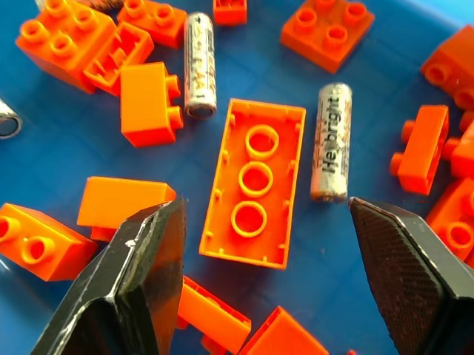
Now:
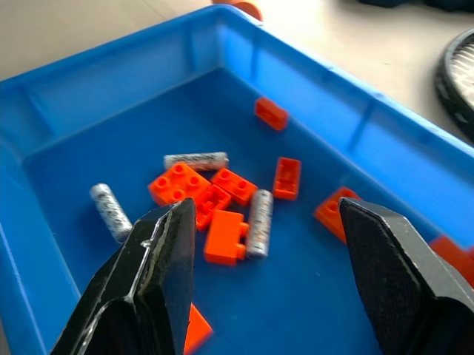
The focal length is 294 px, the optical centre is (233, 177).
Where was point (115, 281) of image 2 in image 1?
on the gripper
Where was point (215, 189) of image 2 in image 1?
[124, 29]
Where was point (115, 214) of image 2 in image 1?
out of view
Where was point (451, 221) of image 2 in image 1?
out of view
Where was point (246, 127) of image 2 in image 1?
out of view
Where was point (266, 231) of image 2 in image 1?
[209, 71]
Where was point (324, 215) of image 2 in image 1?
[294, 32]
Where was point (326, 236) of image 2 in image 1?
[300, 64]
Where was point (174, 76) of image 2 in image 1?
out of view
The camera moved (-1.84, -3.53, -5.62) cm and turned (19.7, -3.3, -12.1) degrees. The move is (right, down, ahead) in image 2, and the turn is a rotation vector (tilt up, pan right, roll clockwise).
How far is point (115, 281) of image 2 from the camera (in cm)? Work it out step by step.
Match in image 1: it moves with the camera, so can't triangulate
Estimated depth ~ 6.0 cm
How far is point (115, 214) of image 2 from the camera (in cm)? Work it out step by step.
Match in image 1: out of view, so can't triangulate
Estimated depth ~ 19.2 cm
